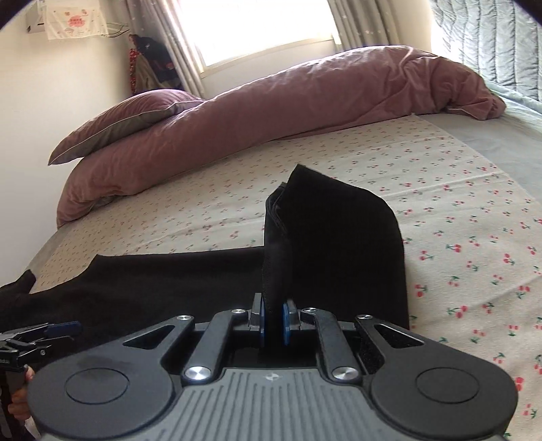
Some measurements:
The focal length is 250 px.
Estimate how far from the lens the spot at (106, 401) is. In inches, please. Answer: 1.6 in
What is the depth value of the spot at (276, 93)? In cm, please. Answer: 60.1 cm
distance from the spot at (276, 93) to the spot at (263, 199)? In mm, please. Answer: 374 mm
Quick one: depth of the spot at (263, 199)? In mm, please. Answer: 421 mm
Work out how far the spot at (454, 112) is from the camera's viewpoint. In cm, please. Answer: 52.7 cm
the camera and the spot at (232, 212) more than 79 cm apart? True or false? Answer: False
